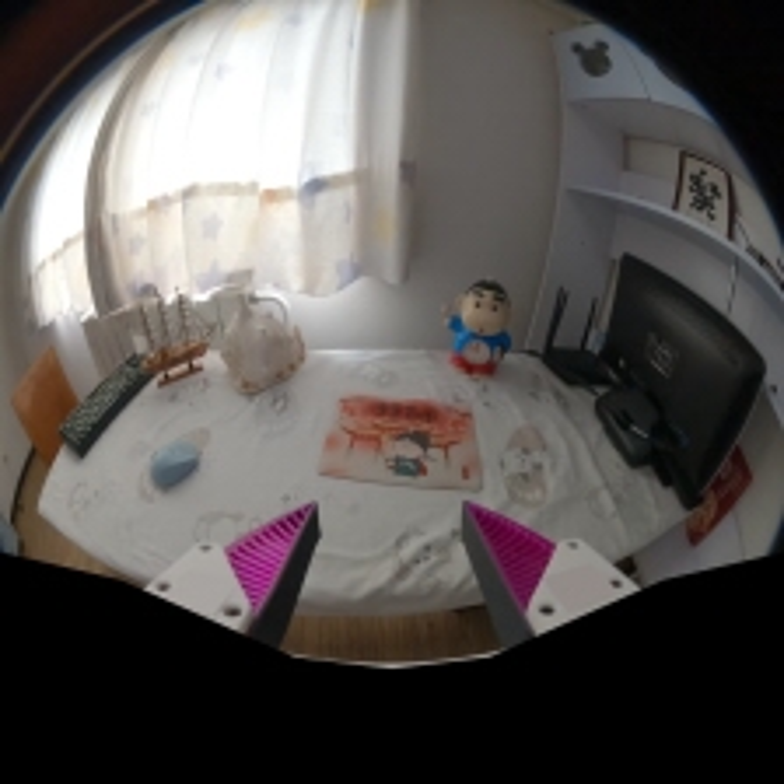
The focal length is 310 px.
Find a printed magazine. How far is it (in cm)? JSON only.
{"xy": [397, 435], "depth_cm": 53.7}
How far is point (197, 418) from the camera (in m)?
0.513
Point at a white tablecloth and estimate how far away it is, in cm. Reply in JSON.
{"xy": [351, 498], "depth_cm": 42.6}
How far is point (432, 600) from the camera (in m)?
0.321
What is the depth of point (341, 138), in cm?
56.4
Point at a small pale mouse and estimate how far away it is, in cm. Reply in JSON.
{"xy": [176, 460], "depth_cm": 38.7}
